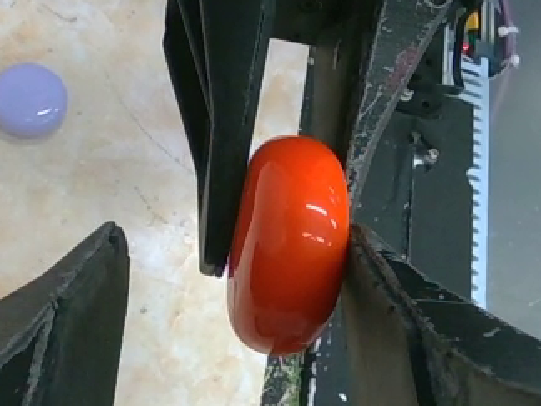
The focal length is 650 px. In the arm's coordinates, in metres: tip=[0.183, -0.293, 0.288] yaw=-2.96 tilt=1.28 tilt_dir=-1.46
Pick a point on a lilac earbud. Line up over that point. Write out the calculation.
Lilac earbud: at (27, 96)
Spot straight below the gripper: (234, 240)
Offset right in the image ~ -0.082 m
Offset up in the image ~ 0.156 m
Image right, in the arm's axes = (cos(yaw), sin(yaw)) = (cos(-2.96), sin(-2.96)) = (-0.984, -0.181)
Image up, in the arm's axes = (-sin(yaw), cos(yaw)) = (0.181, -0.984)
Move = offset right * image right + offset up * image up = -0.082 * (-0.984, -0.181) + 0.156 * (0.181, -0.984) = (0.109, -0.139) m
Target = tip + move = (0.183, -0.293) + (0.109, -0.139) = (0.292, -0.432) m
Distance to move = sqrt(0.109**2 + (-0.139)**2) = 0.177 m
Already lined up (within 0.02 m)? 0.177 >= 0.02, so no
